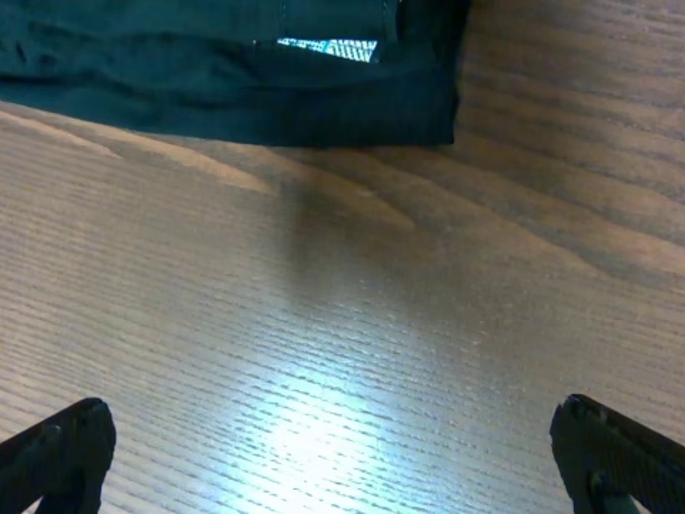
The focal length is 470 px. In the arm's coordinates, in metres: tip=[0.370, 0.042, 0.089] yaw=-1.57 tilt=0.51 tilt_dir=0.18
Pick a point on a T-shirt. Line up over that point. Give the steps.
T-shirt: pixel (263, 72)
Spot straight below the gripper: (355, 348)
Gap right in the picture: about -0.037 m
Gap up in the picture: about 0.112 m
Picture right, in the arm's axes = (cos(yaw), sin(yaw)) = (cos(-1.57), sin(-1.57)) = (0.001, -1.000)
Picture up, in the arm's axes = (-sin(yaw), cos(yaw)) = (1.000, 0.001)
Move = gap right * picture right + gap up * picture up = -0.037 * (0.001, -1.000) + 0.112 * (1.000, 0.001) = (0.112, 0.037) m
Goal = tip + move = (0.370, 0.042) + (0.112, 0.037) = (0.482, 0.079) m
Distance to move = sqrt(0.112^2 + 0.037^2) = 0.118 m
Lined up before the move (within 0.02 m)? 0.118 >= 0.02, so no
